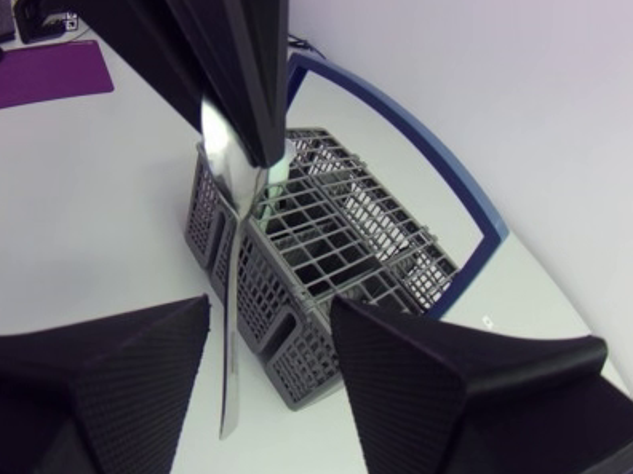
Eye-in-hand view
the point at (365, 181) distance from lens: 33.9 cm
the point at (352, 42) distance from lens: 82.1 cm
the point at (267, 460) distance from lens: 25.0 cm
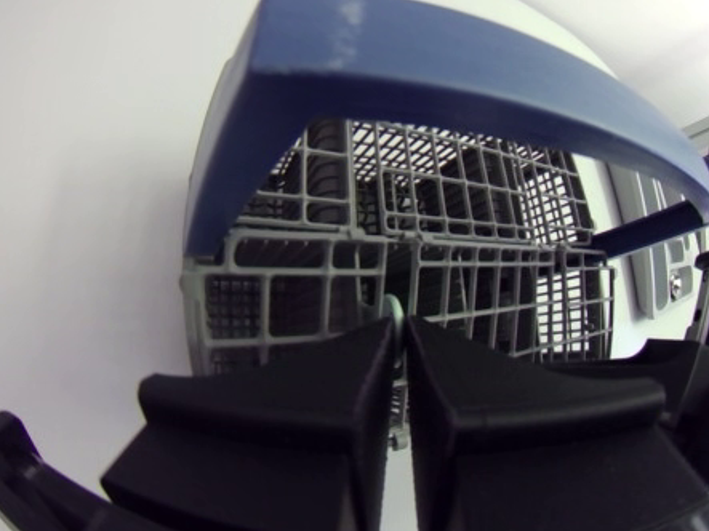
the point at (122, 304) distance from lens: 19.3 cm
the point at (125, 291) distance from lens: 19.5 cm
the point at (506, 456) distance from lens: 3.8 cm
